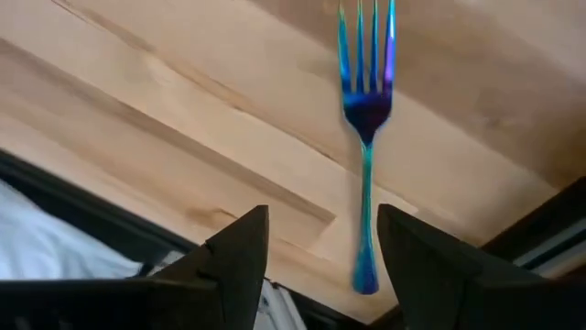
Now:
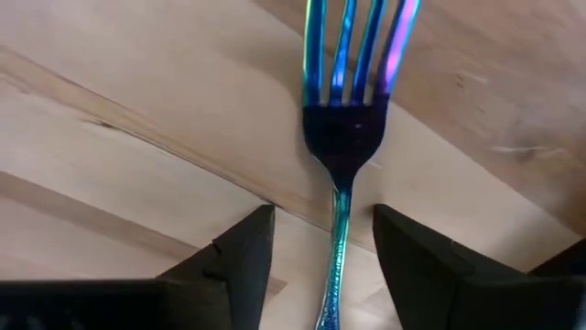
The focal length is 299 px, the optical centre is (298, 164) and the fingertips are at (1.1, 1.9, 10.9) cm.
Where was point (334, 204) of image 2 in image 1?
[363, 156]
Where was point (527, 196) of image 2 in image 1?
[504, 153]
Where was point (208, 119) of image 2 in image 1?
[291, 103]
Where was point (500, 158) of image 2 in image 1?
[474, 125]
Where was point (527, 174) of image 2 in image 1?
[498, 137]
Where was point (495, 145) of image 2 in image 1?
[468, 116]
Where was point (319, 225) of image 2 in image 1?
[354, 172]
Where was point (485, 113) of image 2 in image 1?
[456, 93]
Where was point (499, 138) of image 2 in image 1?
[469, 111]
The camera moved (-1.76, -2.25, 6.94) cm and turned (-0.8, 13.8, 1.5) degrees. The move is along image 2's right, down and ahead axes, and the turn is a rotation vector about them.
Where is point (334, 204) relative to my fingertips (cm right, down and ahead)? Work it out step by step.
Match in image 1: (363, 156)
Lens distortion: small
Corrected for the turn = (363, 156) rotated by (0.8, -13.8, -1.5) degrees = (290, 151)
Disparity in y = 151 - 204 = -53 px
Pixels from centre = 151 - 164 = -13 px
Depth = (focal length * move down - pixels from centre * move ahead) / disparity = (299 * (-2.25) - (-13) * 6.94) / (-53) = (-672.75 - (-90.22)) / (-53) = -582.53 / (-53) = 11.0 cm
Right of the camera = (x - centre x) * depth / focal length = (334 - 298) * 11.0 / 299 = 1.3 cm
Down from the camera = (y - centre y) * depth / focal length = (204 - 164) * 11.0 / 299 = 1.5 cm
From the fingertips = (right, down, depth) - fingertips = (1.3, 1.5, 11.0) - (1.1, 1.9, 10.9) = (0.2, -0.4, 0.1) cm
Between the fingers? yes
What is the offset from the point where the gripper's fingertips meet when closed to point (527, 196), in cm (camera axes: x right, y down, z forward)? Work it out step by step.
Match in image 1: (504, 153)
Lens distortion: small
Corrected for the turn = (504, 153) rotated by (0.8, -13.8, -1.5) degrees = (411, 146)
Disparity in x = 411 - 527 = -116 px
Pixels from centre = 411 - 298 = 113 px
Depth = (focal length * move right - pixels from centre * move ahead) / disparity = (299 * (-1.76) - 113 * 6.94) / (-116) = (-526.24 - 784.22) / (-116) = -1310.46 / (-116) = 11.3 cm
Right of the camera = (x - centre x) * depth / focal length = (527 - 298) * 11.3 / 299 = 8.7 cm
Down from the camera = (y - centre y) * depth / focal length = (196 - 164) * 11.3 / 299 = 1.2 cm
From the fingertips = (right, down, depth) - fingertips = (8.7, 1.2, 11.3) - (1.1, 1.9, 10.9) = (7.6, -0.7, 0.4) cm
Between the fingers? no
